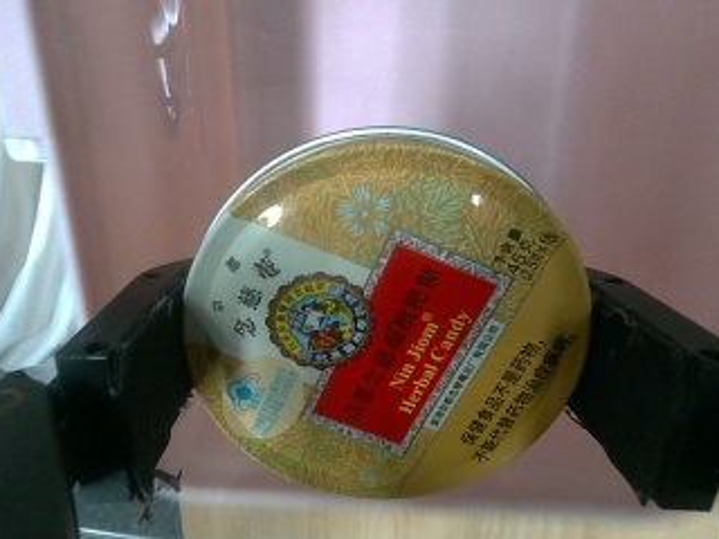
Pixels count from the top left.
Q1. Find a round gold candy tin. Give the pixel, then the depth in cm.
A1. (389, 306), 8.1cm

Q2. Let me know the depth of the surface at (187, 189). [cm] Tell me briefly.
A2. 22.5cm.

